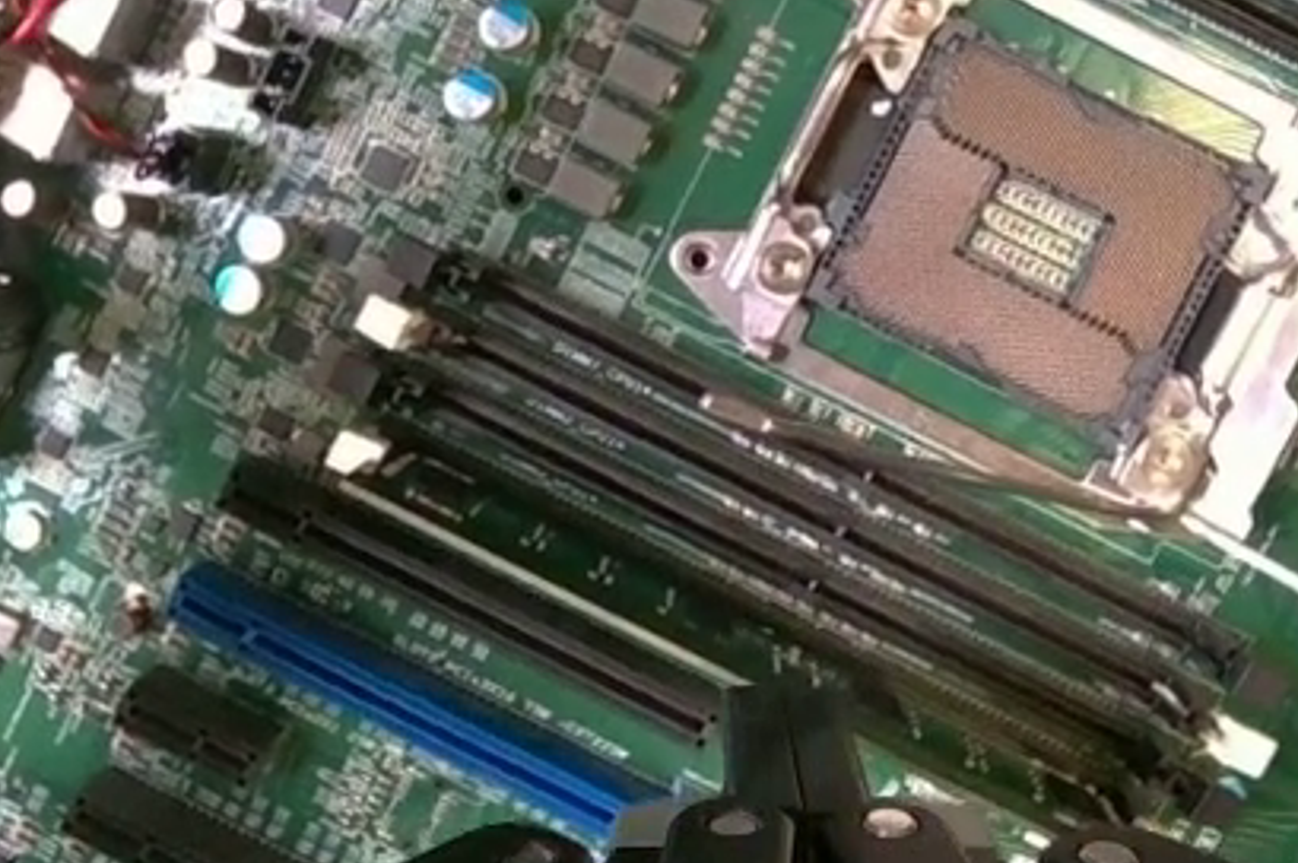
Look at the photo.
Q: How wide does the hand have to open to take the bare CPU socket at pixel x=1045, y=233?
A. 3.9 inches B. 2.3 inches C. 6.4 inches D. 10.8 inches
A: B
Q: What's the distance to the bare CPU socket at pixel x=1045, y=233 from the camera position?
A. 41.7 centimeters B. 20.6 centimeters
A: B
